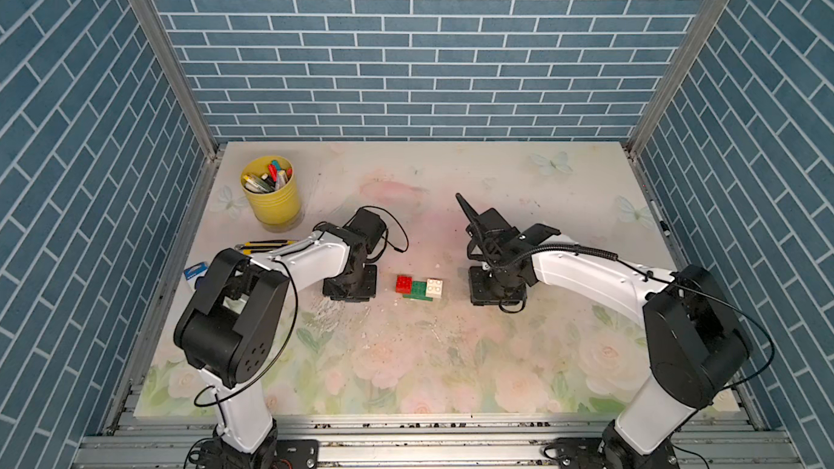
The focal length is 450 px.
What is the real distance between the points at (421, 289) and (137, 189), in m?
0.629
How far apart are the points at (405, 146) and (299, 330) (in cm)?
57.3
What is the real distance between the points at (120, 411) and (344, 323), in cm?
43.7
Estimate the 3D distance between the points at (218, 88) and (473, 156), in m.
0.684
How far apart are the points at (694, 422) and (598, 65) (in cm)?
77.4
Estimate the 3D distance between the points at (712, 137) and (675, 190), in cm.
18.2
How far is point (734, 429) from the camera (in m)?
0.823
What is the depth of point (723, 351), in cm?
48.1
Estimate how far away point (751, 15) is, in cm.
86.2
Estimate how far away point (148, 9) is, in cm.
93.9
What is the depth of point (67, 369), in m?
0.738
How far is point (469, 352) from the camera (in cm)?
87.8
